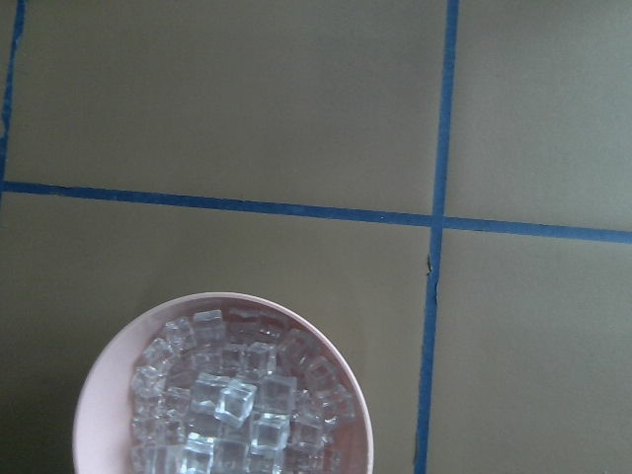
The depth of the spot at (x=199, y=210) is 41.2 cm.
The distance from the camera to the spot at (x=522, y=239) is 39.2 cm.
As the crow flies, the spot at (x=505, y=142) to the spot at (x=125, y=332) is 33.9 cm.
